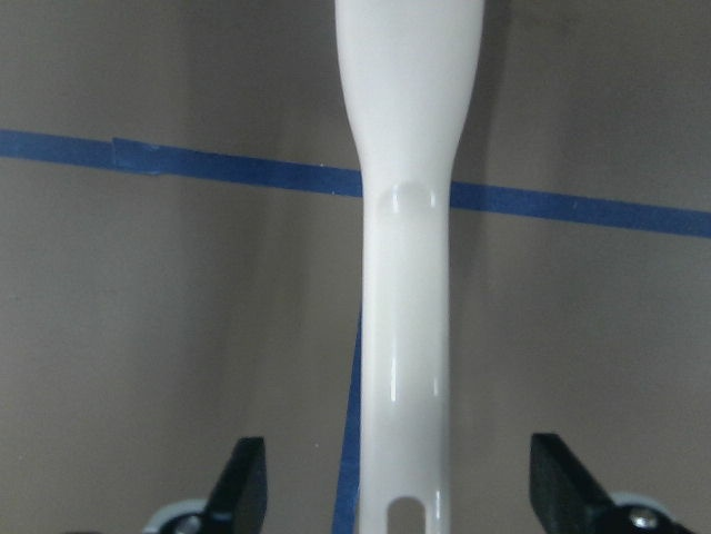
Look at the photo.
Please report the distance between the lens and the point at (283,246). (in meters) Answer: 0.194m
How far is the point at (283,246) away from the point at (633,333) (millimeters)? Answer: 144mm
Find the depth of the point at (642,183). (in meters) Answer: 0.192m
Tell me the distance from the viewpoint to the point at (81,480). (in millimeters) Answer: 218mm
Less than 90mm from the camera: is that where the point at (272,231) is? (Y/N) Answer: N
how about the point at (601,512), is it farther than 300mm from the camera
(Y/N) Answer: N
